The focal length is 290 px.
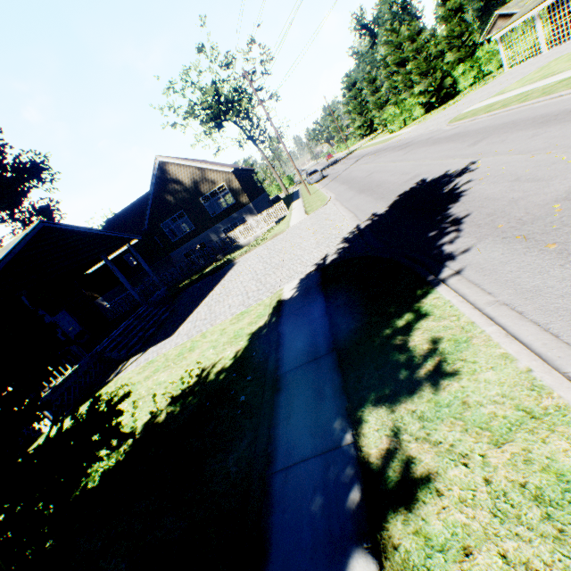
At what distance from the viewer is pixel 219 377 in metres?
6.50

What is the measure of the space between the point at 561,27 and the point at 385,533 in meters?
43.7

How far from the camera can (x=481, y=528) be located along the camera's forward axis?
210 centimetres

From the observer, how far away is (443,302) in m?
4.41

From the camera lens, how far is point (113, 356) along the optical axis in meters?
12.3

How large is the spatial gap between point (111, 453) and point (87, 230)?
12.2 metres

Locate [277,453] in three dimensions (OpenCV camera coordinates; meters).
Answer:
(-0.10, 2.17, 3.68)

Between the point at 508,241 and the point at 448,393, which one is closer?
the point at 448,393

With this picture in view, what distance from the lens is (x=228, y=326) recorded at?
9.11 m

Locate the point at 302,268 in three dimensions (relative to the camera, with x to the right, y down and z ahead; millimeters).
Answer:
(572, -603, 9898)

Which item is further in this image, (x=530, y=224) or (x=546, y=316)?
(x=530, y=224)

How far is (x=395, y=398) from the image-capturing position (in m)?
3.43

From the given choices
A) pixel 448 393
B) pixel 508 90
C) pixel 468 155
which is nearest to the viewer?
pixel 448 393

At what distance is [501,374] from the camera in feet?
9.80

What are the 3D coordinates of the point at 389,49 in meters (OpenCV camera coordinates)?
(14.81, -33.63, 40.69)

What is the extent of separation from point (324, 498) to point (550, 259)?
176 inches

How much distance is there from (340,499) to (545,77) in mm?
23266

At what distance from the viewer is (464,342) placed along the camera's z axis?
11.8 feet

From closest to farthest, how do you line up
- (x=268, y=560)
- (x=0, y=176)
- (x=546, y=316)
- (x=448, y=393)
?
(x=268, y=560), (x=448, y=393), (x=546, y=316), (x=0, y=176)

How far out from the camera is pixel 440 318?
4.15 m

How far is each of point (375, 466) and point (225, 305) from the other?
9106 millimetres

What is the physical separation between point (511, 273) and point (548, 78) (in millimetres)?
17780

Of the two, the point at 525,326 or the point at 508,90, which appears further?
the point at 508,90
